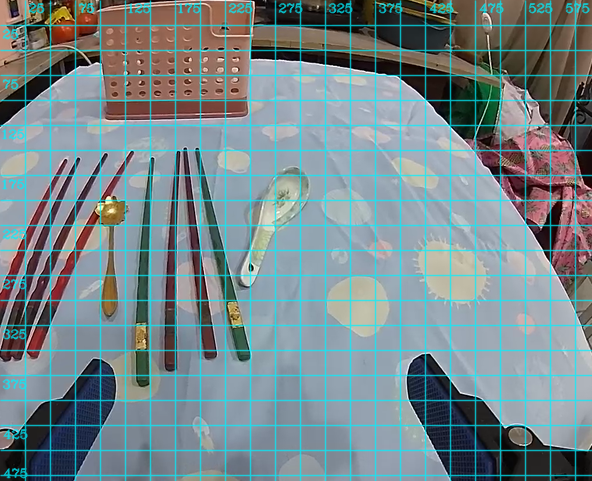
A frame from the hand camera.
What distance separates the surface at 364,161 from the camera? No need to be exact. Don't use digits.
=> Three hundred seventy-six millimetres.
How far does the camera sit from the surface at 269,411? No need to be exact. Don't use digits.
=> One hundred seventy-nine millimetres.
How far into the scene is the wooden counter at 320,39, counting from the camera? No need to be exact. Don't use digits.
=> Seven hundred fifty-eight millimetres.
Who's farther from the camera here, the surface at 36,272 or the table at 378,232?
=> The table at 378,232.
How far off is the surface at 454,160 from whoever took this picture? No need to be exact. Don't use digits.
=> Four hundred twenty-three millimetres.
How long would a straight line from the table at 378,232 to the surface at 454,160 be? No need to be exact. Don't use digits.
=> Two hundred seven millimetres.
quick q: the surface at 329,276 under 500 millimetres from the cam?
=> Yes.
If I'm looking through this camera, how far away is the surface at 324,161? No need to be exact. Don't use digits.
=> Three hundred sixty-six millimetres.
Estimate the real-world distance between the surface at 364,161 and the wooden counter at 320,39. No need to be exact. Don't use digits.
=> Five hundred forty-five millimetres.
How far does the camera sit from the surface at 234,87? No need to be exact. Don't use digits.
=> Four hundred twelve millimetres.
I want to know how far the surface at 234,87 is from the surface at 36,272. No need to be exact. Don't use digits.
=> Three hundred nine millimetres.
